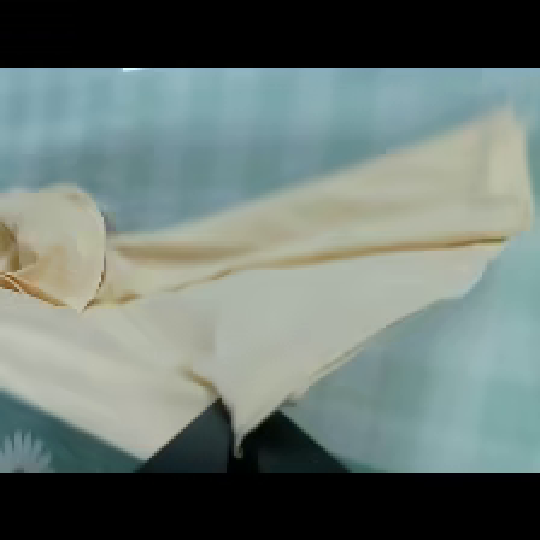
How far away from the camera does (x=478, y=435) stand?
1.252 ft

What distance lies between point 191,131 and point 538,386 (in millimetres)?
349

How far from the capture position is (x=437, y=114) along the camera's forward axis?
1.327 feet

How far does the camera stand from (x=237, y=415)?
0.581 ft

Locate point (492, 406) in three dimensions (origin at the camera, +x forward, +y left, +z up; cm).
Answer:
(37.9, -17.7, -7.3)

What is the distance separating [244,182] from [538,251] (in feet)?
0.754

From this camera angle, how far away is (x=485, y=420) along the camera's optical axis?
1.248 feet

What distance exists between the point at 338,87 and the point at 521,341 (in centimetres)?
23.7

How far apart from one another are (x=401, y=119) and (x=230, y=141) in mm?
147

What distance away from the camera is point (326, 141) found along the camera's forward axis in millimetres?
443

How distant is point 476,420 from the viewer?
38.3 centimetres

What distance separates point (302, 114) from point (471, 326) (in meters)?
0.215

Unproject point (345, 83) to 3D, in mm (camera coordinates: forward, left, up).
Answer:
(442, -89, 173)

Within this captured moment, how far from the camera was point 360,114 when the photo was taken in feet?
1.419

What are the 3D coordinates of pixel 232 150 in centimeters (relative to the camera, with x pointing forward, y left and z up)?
(48.3, 0.2, 13.1)

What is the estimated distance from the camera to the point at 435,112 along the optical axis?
1.331 feet

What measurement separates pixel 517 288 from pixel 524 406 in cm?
8.0

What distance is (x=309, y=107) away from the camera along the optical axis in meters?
0.454
